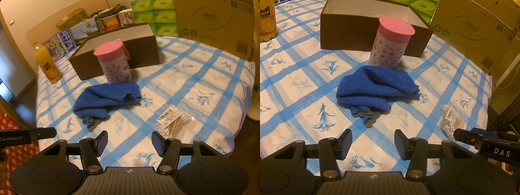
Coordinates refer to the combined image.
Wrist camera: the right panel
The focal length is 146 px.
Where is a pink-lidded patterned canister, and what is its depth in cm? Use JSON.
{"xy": [391, 45], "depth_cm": 32.5}
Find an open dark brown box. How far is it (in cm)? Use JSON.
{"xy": [361, 30], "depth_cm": 37.3}
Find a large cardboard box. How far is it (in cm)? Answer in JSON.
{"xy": [476, 17], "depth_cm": 45.3}
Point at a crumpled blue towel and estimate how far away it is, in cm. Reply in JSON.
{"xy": [378, 88], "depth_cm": 30.7}
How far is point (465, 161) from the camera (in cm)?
6.0
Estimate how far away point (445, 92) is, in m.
0.402
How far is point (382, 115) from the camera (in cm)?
31.3
